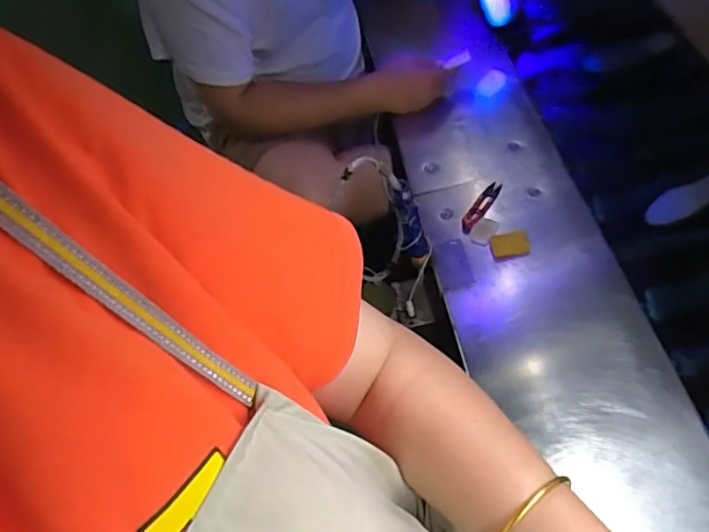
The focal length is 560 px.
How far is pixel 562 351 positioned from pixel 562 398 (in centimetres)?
6.9

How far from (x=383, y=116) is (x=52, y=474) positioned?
89.4 centimetres

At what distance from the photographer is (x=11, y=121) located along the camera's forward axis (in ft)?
0.601

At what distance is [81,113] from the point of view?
0.197 metres

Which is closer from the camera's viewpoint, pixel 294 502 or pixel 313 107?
pixel 294 502

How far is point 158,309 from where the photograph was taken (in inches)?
7.85

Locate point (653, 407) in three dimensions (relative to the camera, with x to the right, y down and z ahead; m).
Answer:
(0.345, 0.162, 0.584)

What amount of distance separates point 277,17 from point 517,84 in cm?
41.8

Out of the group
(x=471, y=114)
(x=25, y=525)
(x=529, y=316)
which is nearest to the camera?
(x=25, y=525)

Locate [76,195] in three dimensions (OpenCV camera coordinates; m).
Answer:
(-0.079, -0.019, 0.191)

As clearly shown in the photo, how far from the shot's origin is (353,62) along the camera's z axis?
3.793ft

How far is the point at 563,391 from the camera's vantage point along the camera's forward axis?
0.619m

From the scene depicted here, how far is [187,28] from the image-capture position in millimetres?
947

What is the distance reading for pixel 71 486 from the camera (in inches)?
6.32

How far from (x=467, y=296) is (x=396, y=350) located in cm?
43.0

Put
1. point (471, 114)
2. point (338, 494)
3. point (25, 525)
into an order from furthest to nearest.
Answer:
point (471, 114)
point (338, 494)
point (25, 525)

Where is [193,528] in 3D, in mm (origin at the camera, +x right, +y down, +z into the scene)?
(-47, 81, 177)

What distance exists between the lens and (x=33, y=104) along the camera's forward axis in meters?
0.187

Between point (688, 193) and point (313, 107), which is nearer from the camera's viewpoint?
point (688, 193)

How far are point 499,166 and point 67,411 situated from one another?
81.2cm

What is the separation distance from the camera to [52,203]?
0.619 ft

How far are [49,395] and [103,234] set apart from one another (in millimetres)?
54

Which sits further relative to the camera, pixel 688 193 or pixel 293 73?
pixel 293 73
